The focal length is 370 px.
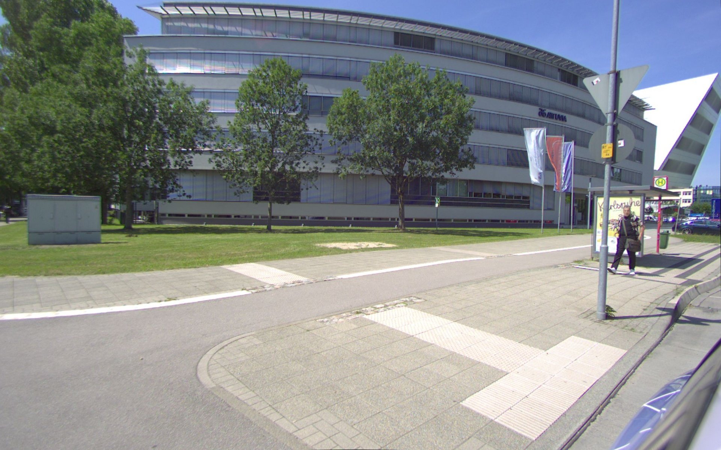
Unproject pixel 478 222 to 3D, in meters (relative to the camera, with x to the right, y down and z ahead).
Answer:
(12.37, 0.23, 37.67)

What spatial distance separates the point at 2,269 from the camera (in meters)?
7.90

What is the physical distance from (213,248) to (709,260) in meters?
16.7

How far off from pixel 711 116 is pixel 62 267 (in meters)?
93.5

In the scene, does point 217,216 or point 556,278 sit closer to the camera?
point 556,278

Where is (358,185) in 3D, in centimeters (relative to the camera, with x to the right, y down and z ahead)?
(23, -318, 3432)

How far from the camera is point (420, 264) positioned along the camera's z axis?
31.8 feet

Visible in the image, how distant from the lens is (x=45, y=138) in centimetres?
1945

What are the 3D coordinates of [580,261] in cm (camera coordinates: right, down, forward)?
(691, 121, 1147)

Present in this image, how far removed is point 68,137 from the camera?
20.1 m

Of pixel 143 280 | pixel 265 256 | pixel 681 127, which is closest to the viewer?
pixel 143 280

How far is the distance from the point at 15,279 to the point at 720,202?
60670 mm

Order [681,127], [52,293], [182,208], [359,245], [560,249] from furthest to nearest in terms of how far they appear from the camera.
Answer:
1. [681,127]
2. [182,208]
3. [560,249]
4. [359,245]
5. [52,293]

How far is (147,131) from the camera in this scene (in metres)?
22.2

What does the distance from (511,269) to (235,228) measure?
21515 mm

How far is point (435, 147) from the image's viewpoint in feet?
76.6

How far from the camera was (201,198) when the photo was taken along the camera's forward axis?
109 feet

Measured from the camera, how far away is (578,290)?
281 inches

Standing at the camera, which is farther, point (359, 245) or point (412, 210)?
point (412, 210)

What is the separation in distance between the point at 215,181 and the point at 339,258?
26.3 metres

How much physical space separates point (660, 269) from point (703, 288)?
198 cm

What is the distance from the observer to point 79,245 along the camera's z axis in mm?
12411

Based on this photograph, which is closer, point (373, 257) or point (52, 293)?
point (52, 293)
